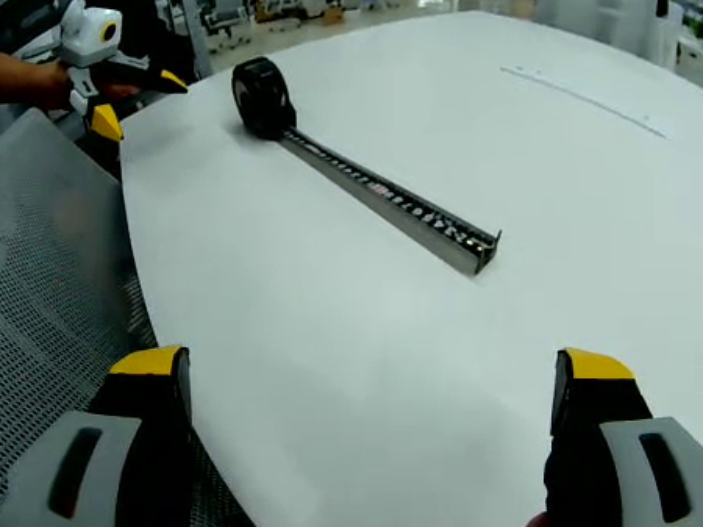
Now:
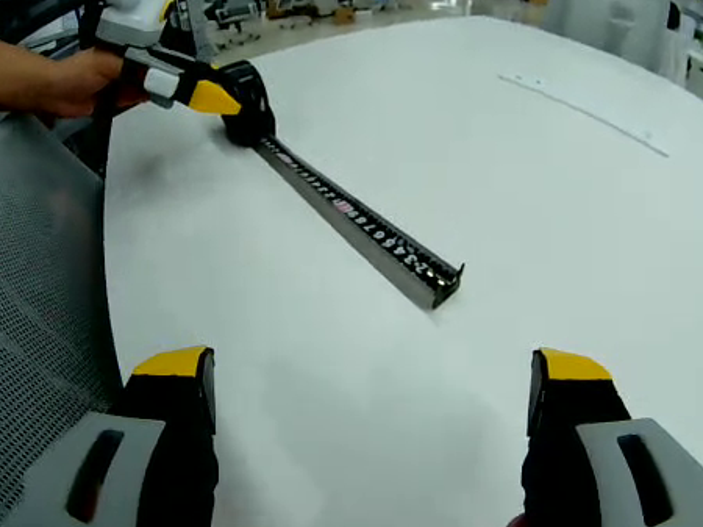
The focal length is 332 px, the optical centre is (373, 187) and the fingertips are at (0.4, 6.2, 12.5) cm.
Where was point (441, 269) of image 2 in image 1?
[480, 237]
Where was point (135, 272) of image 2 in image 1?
[171, 265]
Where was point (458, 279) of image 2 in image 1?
[496, 245]
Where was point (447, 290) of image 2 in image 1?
[488, 255]
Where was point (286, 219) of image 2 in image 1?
[323, 204]
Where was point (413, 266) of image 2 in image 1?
[454, 237]
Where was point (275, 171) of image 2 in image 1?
[303, 160]
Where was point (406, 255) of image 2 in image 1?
[446, 228]
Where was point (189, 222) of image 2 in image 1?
[224, 213]
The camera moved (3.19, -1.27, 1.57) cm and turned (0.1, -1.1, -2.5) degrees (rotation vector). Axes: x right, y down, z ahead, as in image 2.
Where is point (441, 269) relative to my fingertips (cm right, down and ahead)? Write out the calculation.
Same point in image 1: (480, 237)
Lens distortion: small
With the camera's turn undone = (480, 237) rotated by (-0.1, 1.1, 2.5) degrees = (485, 243)
Disparity in x = 485 - 441 = 44 px
Pixels from centre = 485 - 373 = 112 px
Depth = (focal length × move right - pixels from centre × move ahead) / disparity = (332 × 3.19 - 112 × 1.57) / 44 = (1059.08 - 175.84) / 44 = 883.24 / 44 = 20.1 cm
Right of the camera ≈ 4.3 cm
Down from the camera ≈ 5.2 cm
From the fingertips = (right, down, depth) - fingertips = (4.3, 5.2, 20.1) - (0.4, 6.2, 12.5) = (3.9, -1.0, 7.6) cm
If I closed now, would that point be between the fingertips? no
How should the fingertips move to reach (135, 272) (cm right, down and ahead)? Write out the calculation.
Same point in image 1: (171, 265)
Lens distortion: too large to triangulate
Estimated depth ≈ 20.8 cm
Right of the camera ≈ -19.0 cm
Down from the camera ≈ 6.8 cm
From the fingertips = (right, down, depth) - fingertips = (-19.0, 6.8, 20.8) - (0.4, 6.2, 12.5) = (-19.4, 0.6, 8.3) cm
If I closed now, would that point be between the fingertips? no
